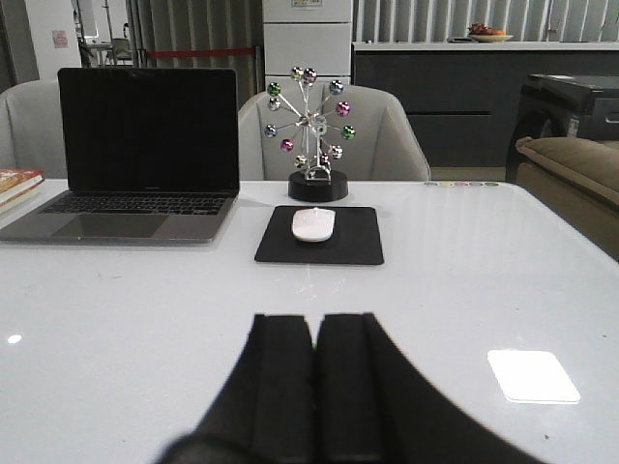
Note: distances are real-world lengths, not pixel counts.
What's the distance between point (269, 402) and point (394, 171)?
Best guess: 91.5 centimeters.

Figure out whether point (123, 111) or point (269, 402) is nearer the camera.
Point (269, 402), it seems.

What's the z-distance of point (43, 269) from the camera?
57.6 centimeters, roughly.

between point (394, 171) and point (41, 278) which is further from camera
It's point (394, 171).

